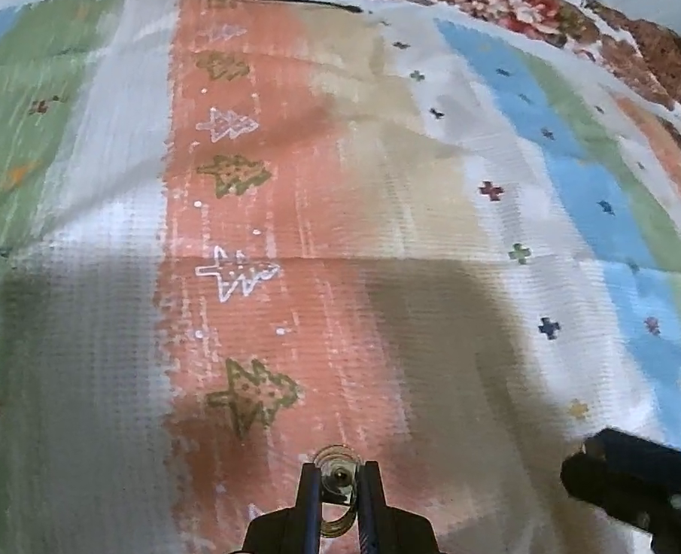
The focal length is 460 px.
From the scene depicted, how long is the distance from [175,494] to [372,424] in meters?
0.097

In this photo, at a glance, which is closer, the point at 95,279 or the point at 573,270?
the point at 95,279

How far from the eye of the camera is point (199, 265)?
23.6 centimetres

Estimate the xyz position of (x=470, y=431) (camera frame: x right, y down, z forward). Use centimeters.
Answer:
(6.8, 7.8, 22.4)

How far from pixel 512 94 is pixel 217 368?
17.70 inches

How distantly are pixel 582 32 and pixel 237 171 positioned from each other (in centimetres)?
83.5

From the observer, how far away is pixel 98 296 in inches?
8.21

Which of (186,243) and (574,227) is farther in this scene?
(574,227)

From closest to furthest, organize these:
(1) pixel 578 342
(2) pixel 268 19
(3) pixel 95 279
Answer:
(3) pixel 95 279, (1) pixel 578 342, (2) pixel 268 19

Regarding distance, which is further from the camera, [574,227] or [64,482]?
[574,227]

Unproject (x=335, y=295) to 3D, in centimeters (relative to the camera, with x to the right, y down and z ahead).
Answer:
(-0.2, 1.0, 24.8)

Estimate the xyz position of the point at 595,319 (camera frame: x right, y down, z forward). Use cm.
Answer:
(18.4, 2.4, 29.8)

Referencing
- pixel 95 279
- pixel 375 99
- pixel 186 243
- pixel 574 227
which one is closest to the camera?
pixel 95 279

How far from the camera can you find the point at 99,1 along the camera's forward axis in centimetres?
38.9

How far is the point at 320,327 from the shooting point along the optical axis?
9.22 inches

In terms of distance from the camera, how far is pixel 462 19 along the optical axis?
0.582m

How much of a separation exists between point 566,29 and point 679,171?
0.345 m

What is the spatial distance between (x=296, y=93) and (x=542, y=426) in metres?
0.299

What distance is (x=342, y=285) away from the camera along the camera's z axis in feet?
0.830

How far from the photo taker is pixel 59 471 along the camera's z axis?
156 millimetres

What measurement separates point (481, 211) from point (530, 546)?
22.5cm

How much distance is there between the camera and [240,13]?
1.340 ft

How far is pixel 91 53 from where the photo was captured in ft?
1.077
